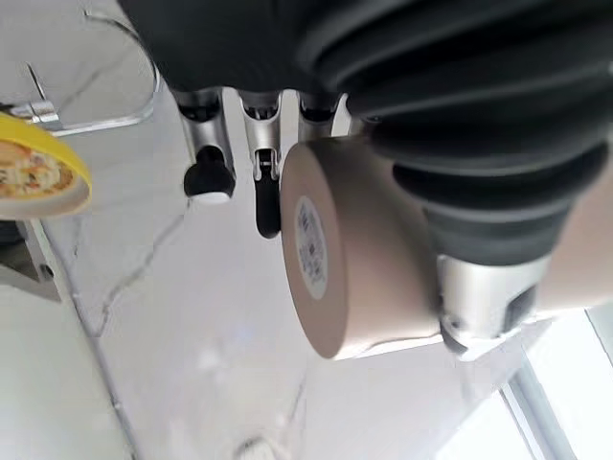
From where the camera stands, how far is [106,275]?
58.9cm

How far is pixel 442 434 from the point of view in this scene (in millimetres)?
794

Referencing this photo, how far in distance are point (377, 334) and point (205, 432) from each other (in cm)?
63.4

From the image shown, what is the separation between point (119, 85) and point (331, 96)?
79.3 cm

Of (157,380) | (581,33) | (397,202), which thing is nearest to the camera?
(581,33)

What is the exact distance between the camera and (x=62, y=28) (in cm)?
67.7

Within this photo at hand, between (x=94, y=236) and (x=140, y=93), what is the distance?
0.359 meters

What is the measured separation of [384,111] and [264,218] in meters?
0.094

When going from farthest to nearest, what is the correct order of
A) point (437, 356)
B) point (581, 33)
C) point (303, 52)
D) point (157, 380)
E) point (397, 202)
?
1. point (437, 356)
2. point (157, 380)
3. point (397, 202)
4. point (303, 52)
5. point (581, 33)

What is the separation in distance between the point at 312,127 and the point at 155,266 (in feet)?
1.964

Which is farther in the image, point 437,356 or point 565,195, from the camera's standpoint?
point 437,356

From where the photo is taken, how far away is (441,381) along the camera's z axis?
2.730 feet

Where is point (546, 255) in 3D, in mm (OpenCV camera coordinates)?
(56, 2, 71)

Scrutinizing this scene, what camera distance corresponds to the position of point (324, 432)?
67.6 centimetres

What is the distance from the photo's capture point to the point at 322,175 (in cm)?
9.3

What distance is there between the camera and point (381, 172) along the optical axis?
0.092m

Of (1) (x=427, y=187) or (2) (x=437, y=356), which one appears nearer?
(1) (x=427, y=187)

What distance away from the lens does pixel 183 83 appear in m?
0.086

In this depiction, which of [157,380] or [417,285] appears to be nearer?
[417,285]

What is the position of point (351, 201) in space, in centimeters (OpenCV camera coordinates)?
(1.2, -1.4, 9.0)

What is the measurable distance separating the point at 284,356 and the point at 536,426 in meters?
0.836

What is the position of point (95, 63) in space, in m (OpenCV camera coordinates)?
(-0.493, -0.420, 0.686)

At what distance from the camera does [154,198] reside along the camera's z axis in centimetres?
66.1
